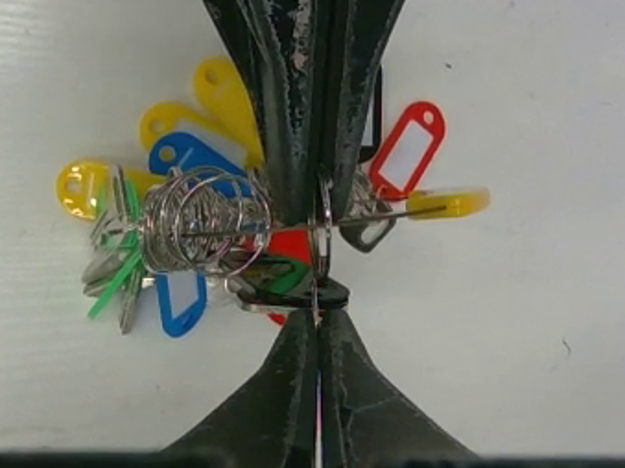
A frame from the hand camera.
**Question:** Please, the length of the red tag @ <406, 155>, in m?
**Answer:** 0.047 meters.

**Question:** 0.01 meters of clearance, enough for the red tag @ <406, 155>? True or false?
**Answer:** False.

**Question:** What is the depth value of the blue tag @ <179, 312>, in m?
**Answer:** 0.275 meters.

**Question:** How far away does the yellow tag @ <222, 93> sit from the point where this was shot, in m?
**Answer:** 0.278 meters.

